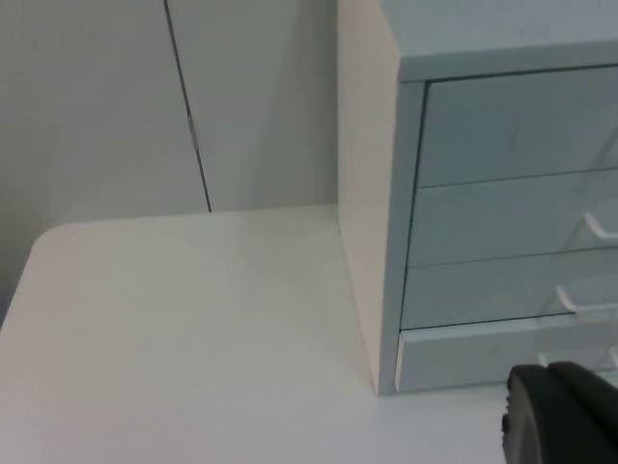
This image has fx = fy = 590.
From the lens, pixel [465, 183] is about 15.1in away.
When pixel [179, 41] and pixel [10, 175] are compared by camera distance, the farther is pixel [10, 175].
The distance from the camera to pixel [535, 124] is 14.0in.
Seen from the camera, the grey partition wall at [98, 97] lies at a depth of 25.0in.
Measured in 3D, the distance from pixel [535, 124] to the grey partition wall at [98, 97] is 18.3in.
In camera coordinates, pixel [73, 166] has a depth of 27.4in.
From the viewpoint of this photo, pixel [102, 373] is 23.0in away.
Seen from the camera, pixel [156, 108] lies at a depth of 25.6in.
